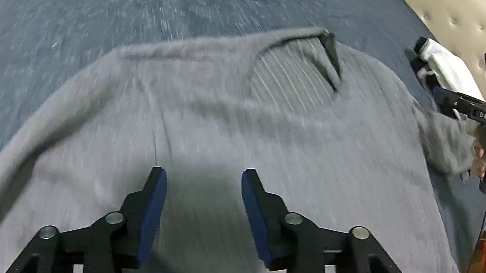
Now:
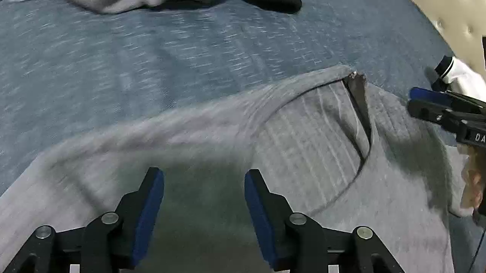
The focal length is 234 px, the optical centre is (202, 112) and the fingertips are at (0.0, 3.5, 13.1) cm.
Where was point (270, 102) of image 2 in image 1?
[262, 42]
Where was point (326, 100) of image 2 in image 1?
[304, 47]
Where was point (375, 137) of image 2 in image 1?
[345, 76]
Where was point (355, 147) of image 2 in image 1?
[328, 81]
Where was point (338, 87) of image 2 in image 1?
[314, 40]
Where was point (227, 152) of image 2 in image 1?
[233, 66]
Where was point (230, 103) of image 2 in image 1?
[234, 38]
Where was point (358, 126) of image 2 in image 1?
[329, 66]
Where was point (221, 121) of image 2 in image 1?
[229, 49]
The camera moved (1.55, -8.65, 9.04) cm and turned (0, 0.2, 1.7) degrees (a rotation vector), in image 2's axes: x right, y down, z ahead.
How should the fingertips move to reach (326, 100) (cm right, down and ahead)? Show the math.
Match in image 1: (304, 47)
Lens distortion: too large to triangulate
Depth by eye: about 22.4 cm
Right of the camera: about 13.2 cm
Down from the camera: about -1.3 cm
From the fingertips = (right, down, depth) - fingertips = (13.2, -1.3, 22.4) - (0.0, 3.5, 13.1) = (13.2, -4.8, 9.3) cm
Between the fingers? no
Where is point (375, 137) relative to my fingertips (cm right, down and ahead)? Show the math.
Match in image 1: (345, 76)
Lens distortion: too large to triangulate
Depth by eye: about 19.7 cm
Right of the camera: about 18.3 cm
Down from the camera: about 2.7 cm
From the fingertips = (right, down, depth) - fingertips = (18.3, 2.7, 19.7) - (0.0, 3.5, 13.1) = (18.3, -0.8, 6.6) cm
Between the fingers? no
